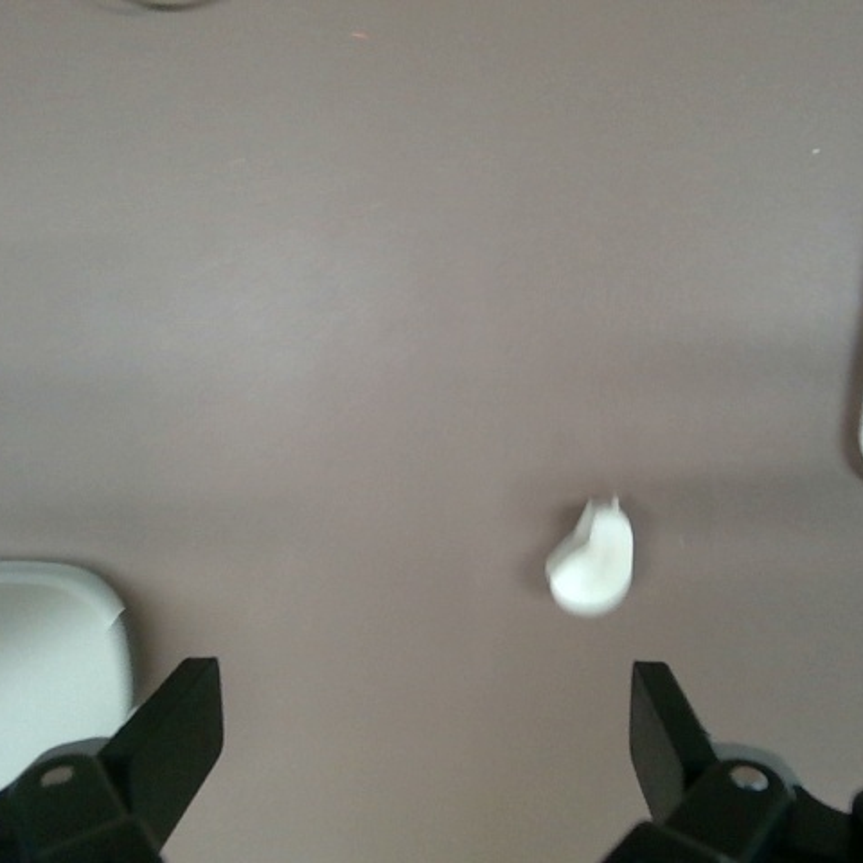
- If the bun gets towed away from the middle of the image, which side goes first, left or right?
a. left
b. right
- b
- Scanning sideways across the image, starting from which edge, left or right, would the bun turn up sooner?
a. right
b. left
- a
